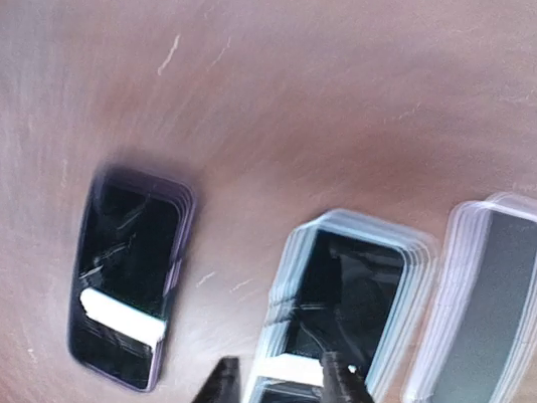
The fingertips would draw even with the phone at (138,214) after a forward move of 13.0 centimetres.
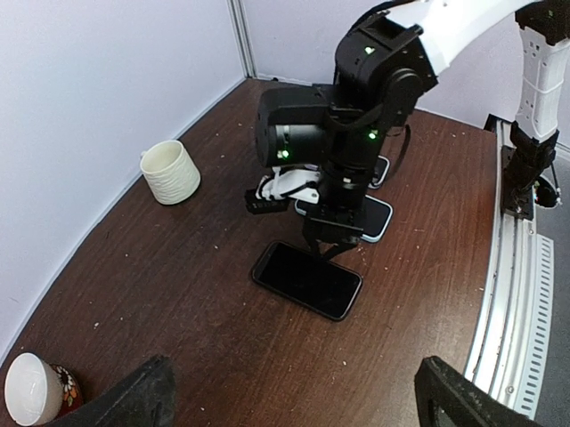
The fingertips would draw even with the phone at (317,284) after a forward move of 27.8 centimetres.
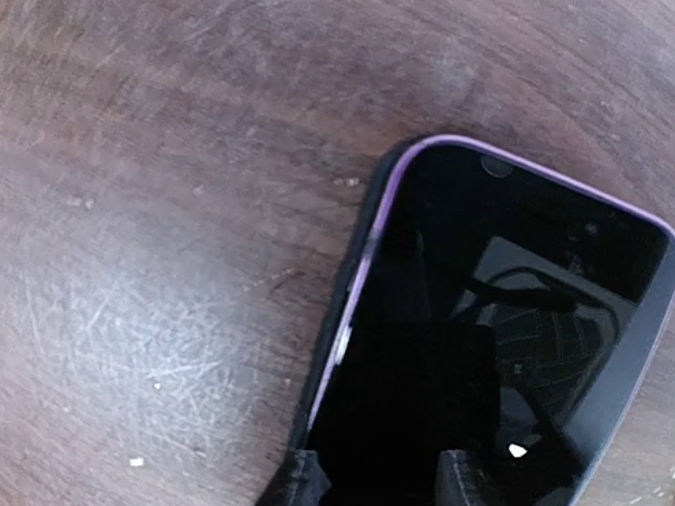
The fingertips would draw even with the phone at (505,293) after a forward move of 1.4 centimetres.
